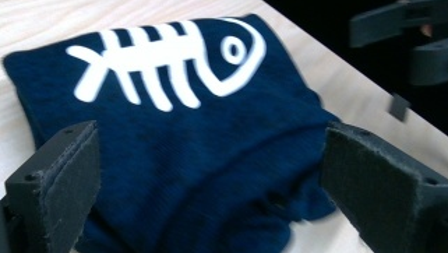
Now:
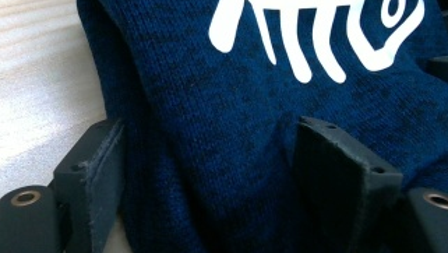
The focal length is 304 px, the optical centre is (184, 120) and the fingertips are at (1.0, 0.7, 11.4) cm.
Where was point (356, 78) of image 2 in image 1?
[207, 103]
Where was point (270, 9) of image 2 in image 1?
[133, 71]
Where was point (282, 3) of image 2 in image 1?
[140, 66]
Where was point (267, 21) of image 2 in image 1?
[131, 79]
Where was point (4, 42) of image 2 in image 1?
out of view
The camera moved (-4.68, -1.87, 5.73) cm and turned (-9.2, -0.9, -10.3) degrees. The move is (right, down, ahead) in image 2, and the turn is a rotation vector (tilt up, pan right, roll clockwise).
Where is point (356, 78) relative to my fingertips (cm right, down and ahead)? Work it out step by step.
Match in image 1: (207, 103)
Lens distortion: small
Corrected for the turn = (207, 103) rotated by (9.2, 0.9, 10.3) degrees = (220, 58)
Parallax in x = 220 − 356 = -136 px
Pixels from centre = 220 − 184 = 36 px
Depth = (focal length × move right − pixels from centre × move ahead) ÷ parallax = (304 × (-4.68) − 36 × 5.73) ÷ (-136) = (-1422.72 − 206.28) ÷ (-136) = -1629 ÷ (-136) = 12.0 cm
Right of the camera = (x − centre x) × depth ÷ focal length = (356 − 184) × 12.0 ÷ 304 = 6.8 cm
Down from the camera = (y − centre y) × depth ÷ focal length = (78 − 120) × 12.0 ÷ 304 = -1.7 cm
From the fingertips = (right, down, depth) − fingertips = (6.8, -1.7, 12.0) − (1.0, 0.7, 11.4) = (5.8, -2.4, 0.6) cm
Between the fingers? no
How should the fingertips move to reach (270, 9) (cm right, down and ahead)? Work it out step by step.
Match in image 1: (133, 71)
Lens distortion: small
Corrected for the turn = (133, 71) rotated by (9.2, 0.9, 10.3) degrees = (150, 11)
Parallax in x = 150 − 270 = -120 px
Pixels from centre = 150 − 184 = -34 px
Depth = (focal length × move right − pixels from centre × move ahead) ÷ parallax = (304 × (-4.68) − (-34) × 5.73) ÷ (-120) = (-1422.72 − (-194.82)) ÷ (-120) = -1227.9 ÷ (-120) = 10.2 cm
Right of the camera = (x − centre x) × depth ÷ focal length = (270 − 184) × 10.2 ÷ 304 = 2.9 cm
Down from the camera = (y − centre y) × depth ÷ focal length = (9 − 120) × 10.2 ÷ 304 = -3.7 cm
From the fingertips = (right, down, depth) − fingertips = (2.9, -3.7, 10.2) − (1.0, 0.7, 11.4) = (1.9, -4.4, -1.2) cm
Between the fingers? no
